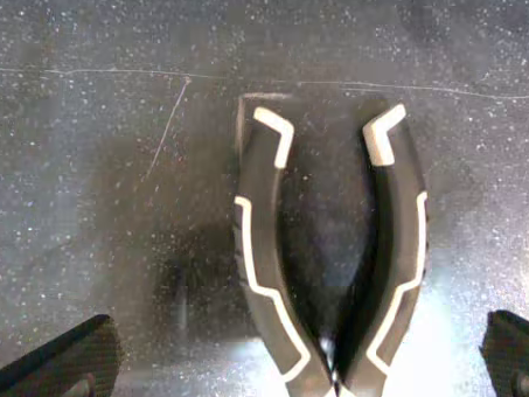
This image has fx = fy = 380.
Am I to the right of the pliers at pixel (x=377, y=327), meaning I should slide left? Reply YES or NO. NO
